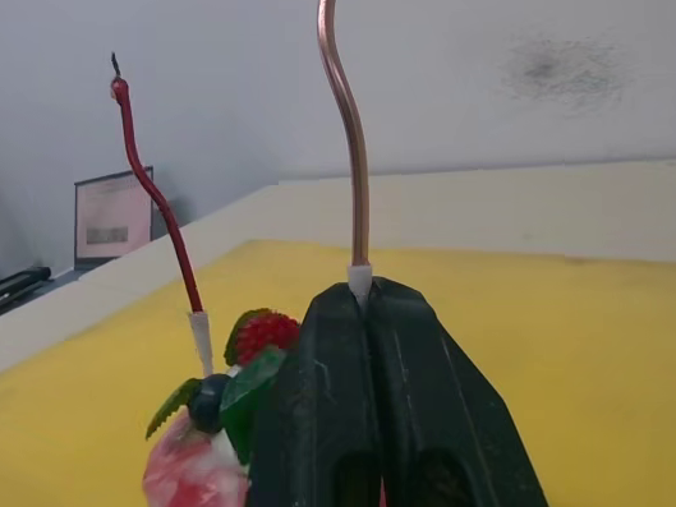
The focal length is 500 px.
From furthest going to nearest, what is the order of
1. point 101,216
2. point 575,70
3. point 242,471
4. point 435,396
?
point 101,216 > point 575,70 > point 242,471 > point 435,396

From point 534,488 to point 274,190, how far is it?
746mm

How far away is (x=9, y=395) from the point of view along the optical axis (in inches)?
13.23

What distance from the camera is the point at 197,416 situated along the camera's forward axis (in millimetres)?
132

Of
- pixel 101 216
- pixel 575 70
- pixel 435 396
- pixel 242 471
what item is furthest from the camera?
pixel 101 216

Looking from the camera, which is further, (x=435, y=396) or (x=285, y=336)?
(x=285, y=336)

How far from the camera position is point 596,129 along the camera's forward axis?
0.577 m

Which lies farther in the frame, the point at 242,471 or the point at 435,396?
the point at 242,471

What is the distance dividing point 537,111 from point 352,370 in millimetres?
622

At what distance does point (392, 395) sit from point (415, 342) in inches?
0.40

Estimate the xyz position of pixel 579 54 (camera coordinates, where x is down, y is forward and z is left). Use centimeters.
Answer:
(-22.2, 55.6, -26.8)

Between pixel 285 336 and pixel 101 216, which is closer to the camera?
pixel 285 336

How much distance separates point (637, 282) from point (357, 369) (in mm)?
291

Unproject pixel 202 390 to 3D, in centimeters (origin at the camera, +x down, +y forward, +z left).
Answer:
(3.7, 13.4, 3.7)

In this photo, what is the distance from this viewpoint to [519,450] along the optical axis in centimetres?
6.2

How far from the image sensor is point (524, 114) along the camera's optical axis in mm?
621

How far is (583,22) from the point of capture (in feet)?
1.779

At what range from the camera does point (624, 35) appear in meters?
0.523

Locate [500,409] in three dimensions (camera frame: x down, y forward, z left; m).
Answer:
(0.020, 0.066, -0.021)

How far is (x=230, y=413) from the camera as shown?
11.8cm

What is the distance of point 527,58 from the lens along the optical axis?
0.593 meters

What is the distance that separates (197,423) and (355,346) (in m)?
0.080
